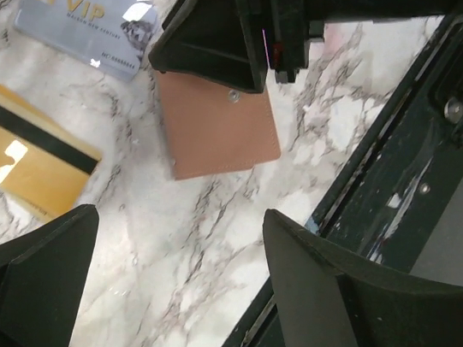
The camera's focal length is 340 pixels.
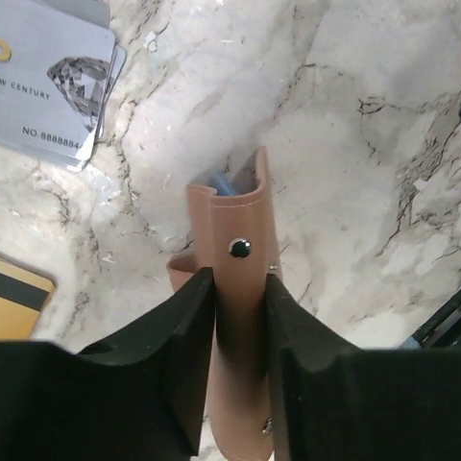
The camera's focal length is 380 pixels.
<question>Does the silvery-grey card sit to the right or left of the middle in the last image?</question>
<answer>left</answer>
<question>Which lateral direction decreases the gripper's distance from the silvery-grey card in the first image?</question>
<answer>left</answer>
